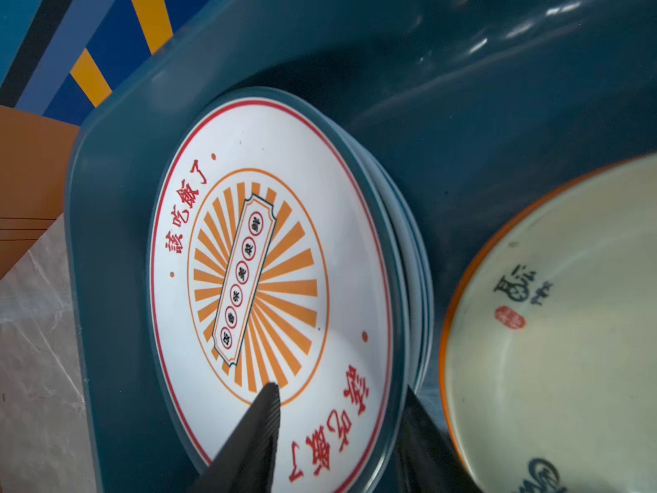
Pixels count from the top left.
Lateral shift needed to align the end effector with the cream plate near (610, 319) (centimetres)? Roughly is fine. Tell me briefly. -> Something like 10 centimeters to the right.
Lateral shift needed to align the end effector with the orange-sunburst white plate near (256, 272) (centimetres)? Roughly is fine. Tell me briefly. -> Something like 4 centimeters to the left.
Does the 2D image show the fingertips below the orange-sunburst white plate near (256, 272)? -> Yes.
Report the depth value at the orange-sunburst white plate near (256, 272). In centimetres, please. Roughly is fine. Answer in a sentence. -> It's roughly 14 centimeters from the lens.
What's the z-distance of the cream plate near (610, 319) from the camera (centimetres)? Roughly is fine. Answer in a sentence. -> The cream plate near (610, 319) sits about 10 centimeters away.
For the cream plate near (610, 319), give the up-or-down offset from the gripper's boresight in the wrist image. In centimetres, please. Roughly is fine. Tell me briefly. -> Around 2 centimeters up, I think.
